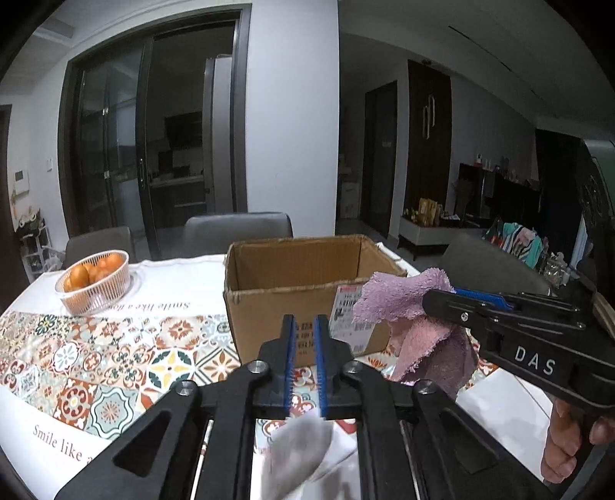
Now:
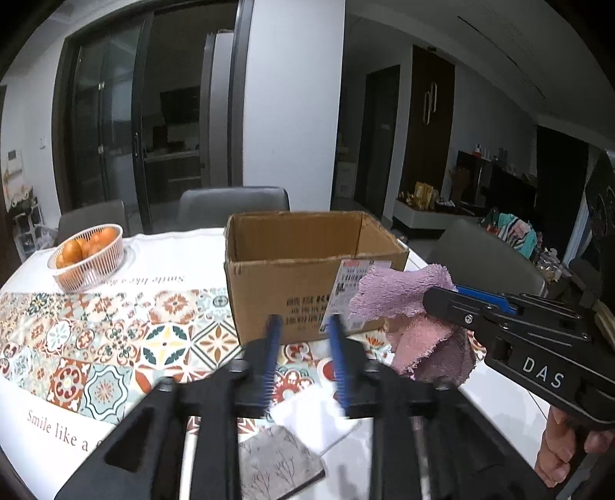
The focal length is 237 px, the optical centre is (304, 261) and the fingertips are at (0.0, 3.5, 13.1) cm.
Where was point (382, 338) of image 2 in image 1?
[385, 359]
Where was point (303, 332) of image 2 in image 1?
[304, 356]
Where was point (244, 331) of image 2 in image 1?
[245, 358]
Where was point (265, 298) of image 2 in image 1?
[264, 326]
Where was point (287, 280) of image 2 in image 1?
[285, 307]
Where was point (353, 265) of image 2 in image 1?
[350, 290]
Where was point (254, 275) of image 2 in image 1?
[252, 304]
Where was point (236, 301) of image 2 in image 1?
[236, 329]
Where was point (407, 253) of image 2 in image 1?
[404, 275]
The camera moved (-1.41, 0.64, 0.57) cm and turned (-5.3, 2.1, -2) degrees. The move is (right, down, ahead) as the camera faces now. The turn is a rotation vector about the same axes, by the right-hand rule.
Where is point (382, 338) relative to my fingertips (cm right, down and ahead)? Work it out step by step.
Match in image 1: (385, 359)
Lens distortion: too large to triangulate
Estimated depth ≈ 35.0 cm
Right of the camera ≈ 12.5 cm
Down from the camera ≈ 12.2 cm
From the fingertips = (right, down, depth) − fingertips = (12.5, 12.2, 35.0) − (0.0, 3.5, 13.1) = (12.5, 8.7, 21.9) cm
Between the fingers? no
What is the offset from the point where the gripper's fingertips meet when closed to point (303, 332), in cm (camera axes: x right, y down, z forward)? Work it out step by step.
Match in image 1: (304, 356)
Lens distortion: small
With the camera's turn undone = (304, 356) rotated by (5.3, -2.1, 2) degrees = (293, 331)
Disparity in x = 293 − 303 = -10 px
Pixels from centre = 293 − 304 = -11 px
Depth = (focal length × move right − pixels from centre × move ahead) / disparity = (237 × (-1.41) − (-11) × 0.57) / (-10) = (-334.17 − (-6.27)) / (-10) = -327.9 / (-10) = 32.8 cm
Right of the camera ≈ -0.2 cm
Down from the camera ≈ 10.1 cm
From the fingertips = (right, down, depth) − fingertips = (-0.2, 10.1, 32.8) − (0.0, 3.5, 13.1) = (-0.2, 6.6, 19.7) cm
Between the fingers? no
